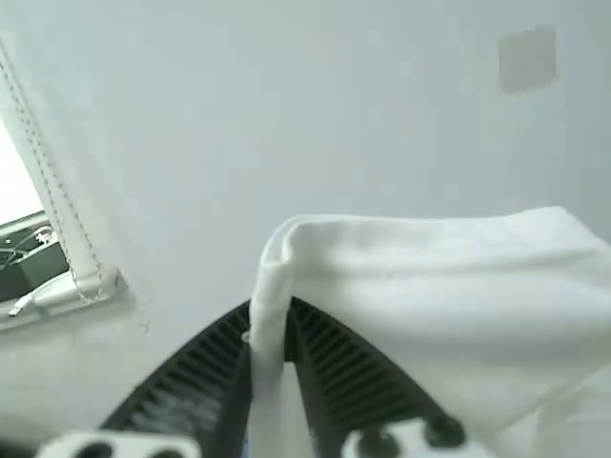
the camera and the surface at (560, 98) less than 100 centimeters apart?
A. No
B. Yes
B
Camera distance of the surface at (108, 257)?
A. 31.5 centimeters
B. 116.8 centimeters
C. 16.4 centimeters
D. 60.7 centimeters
D
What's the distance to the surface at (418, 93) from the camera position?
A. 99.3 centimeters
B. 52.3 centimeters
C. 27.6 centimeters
B
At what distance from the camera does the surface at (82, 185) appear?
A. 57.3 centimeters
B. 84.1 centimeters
A
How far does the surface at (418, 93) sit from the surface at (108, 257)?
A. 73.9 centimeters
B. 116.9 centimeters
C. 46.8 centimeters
C
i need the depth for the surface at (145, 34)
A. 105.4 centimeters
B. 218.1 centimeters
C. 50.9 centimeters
C
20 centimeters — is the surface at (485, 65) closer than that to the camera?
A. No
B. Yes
A
